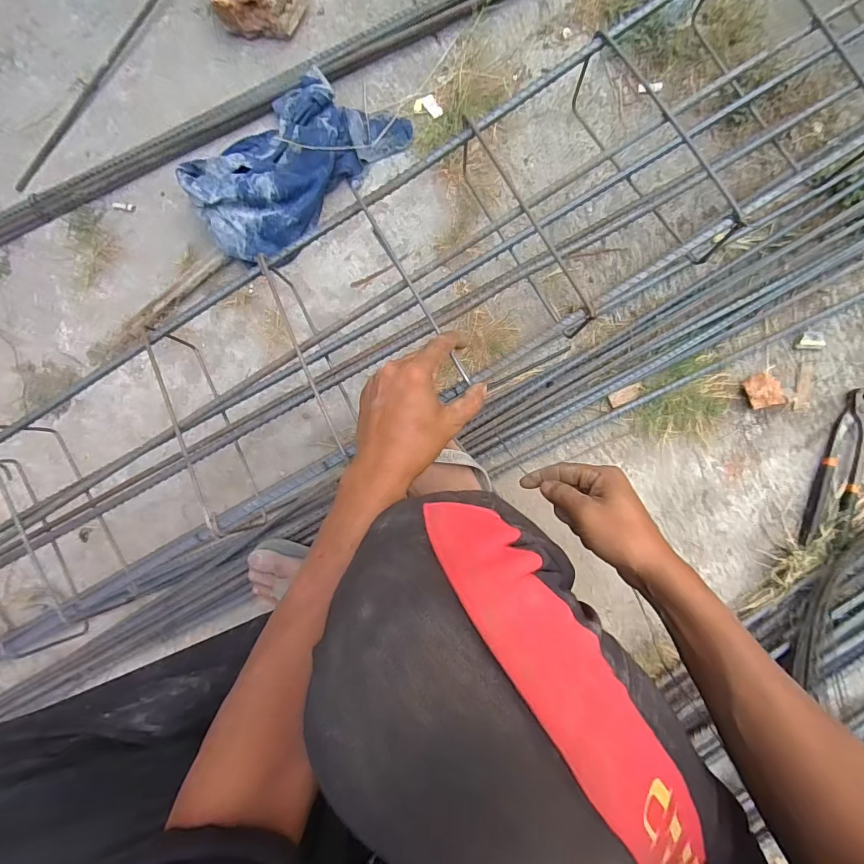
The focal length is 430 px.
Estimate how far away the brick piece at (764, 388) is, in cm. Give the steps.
Opposite edges: (756, 373), (771, 407)
Actual size ≈ 5.2 cm
Apparent size = √((771 - 756)² + (407 - 373)²) = 37 px
Distance from the camera = focal length × actual size / apparent size = 430 × 5.2 / 37 = 60.4 cm
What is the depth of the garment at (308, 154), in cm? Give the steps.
Opposite edges: (220, 251), (405, 118)
Actual size ≈ 33.6 cm
Apparent size = √((405 - 220)² + (251 - 118)²) = 228 px
Distance from the camera = focal length × actual size / apparent size = 430 × 33.6 / 228 = 63.4 cm
